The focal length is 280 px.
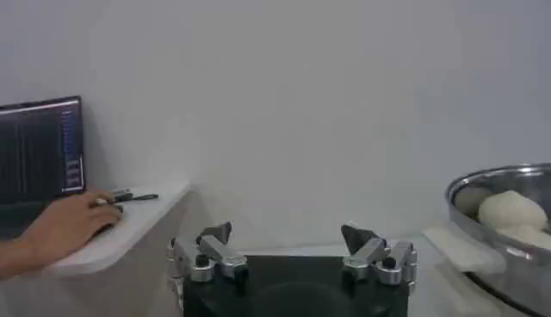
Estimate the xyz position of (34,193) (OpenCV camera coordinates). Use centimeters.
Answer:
(-59.1, 8.5, 69.5)

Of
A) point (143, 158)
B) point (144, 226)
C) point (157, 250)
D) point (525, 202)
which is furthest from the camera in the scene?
point (157, 250)

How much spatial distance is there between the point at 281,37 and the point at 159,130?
373 millimetres

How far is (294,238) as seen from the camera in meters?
0.74

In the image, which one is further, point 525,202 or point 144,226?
point 144,226

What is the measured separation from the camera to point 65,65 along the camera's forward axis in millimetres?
696

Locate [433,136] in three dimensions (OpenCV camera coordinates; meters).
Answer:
(0.366, -0.052, 0.647)

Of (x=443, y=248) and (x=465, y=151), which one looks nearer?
(x=443, y=248)

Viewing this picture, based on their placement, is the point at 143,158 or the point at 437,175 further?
the point at 143,158

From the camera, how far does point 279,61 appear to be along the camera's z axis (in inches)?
25.38

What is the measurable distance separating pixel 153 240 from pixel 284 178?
410mm

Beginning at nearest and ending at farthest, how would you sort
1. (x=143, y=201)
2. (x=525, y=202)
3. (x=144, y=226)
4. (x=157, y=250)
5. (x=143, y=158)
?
(x=525, y=202) → (x=144, y=226) → (x=143, y=201) → (x=143, y=158) → (x=157, y=250)

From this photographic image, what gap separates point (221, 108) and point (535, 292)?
0.61 metres

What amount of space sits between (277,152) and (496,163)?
1.641 ft

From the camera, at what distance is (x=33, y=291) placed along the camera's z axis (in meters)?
0.88

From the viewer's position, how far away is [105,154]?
743 millimetres

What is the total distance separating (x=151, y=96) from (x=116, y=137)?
5.81 inches

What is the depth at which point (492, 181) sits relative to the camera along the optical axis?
0.44 meters

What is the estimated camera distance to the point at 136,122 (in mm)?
713

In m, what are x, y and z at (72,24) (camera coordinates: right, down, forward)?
(-0.478, -0.320, 0.671)

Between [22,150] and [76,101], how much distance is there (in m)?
0.19

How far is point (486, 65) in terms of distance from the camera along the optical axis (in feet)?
1.95

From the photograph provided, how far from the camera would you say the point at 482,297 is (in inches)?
12.44
